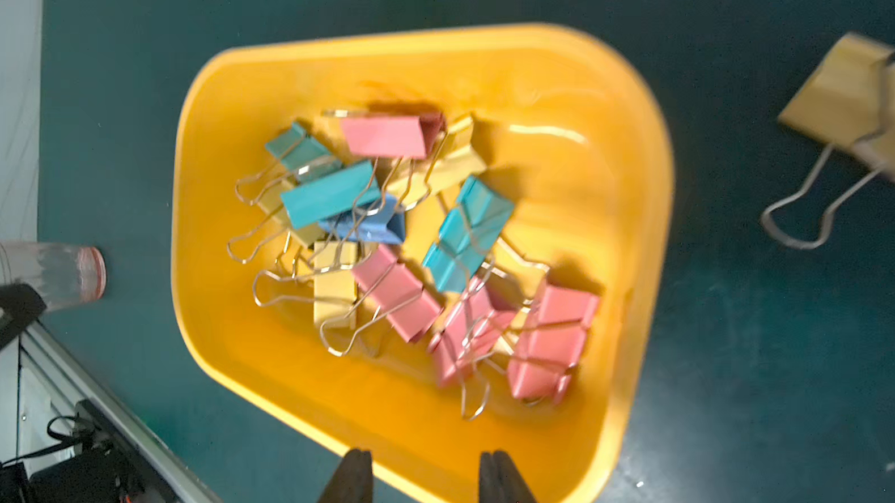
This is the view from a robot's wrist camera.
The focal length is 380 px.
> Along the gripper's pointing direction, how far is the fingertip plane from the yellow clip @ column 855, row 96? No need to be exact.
around 0.07 metres
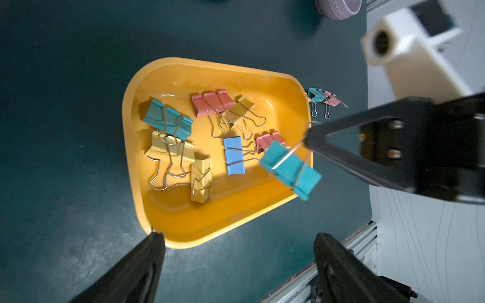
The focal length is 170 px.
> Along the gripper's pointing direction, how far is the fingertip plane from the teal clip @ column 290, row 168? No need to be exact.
around 0.05 metres
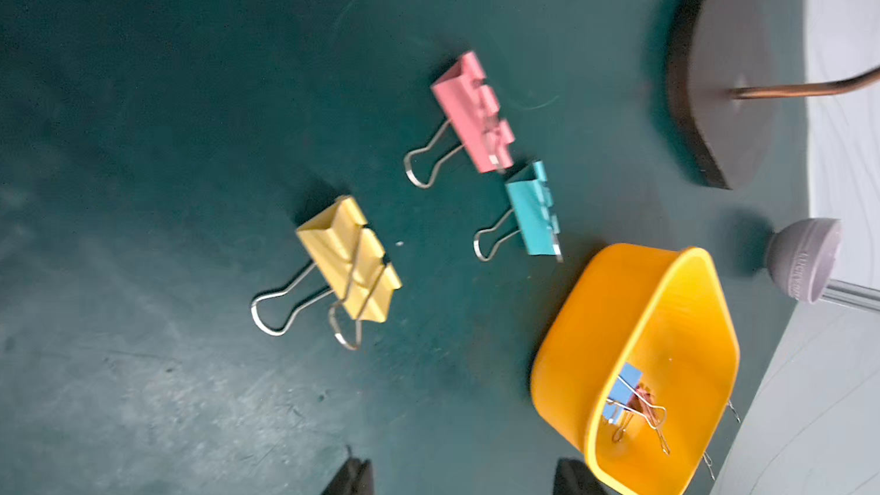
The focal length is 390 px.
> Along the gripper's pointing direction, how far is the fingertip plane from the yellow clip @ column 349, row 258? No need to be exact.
around 0.09 metres
